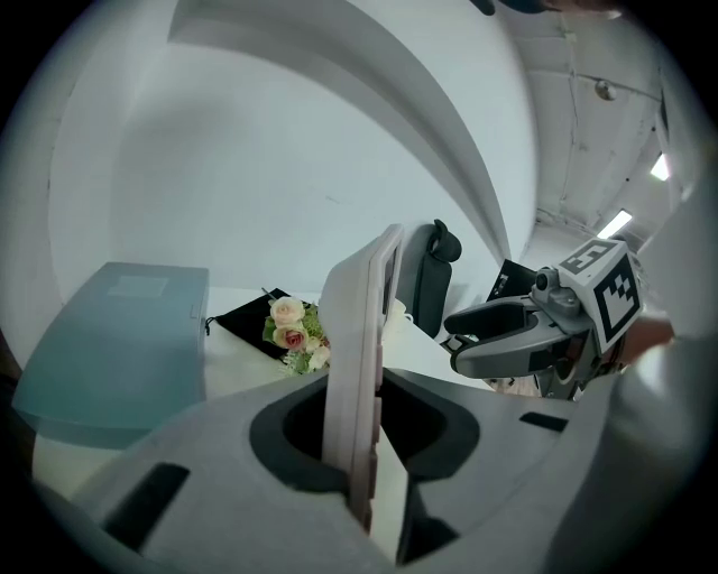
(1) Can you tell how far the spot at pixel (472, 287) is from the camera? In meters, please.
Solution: 1.681 m.
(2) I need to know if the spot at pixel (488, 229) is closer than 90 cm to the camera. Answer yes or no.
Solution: No.
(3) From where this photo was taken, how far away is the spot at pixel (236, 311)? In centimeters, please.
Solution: 30.1 cm.
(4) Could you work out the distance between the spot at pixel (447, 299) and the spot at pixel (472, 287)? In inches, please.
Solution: 25.3 in.
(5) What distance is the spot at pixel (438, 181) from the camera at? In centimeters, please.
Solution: 67.3 cm.
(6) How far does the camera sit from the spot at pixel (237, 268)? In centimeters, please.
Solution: 38.5 cm.
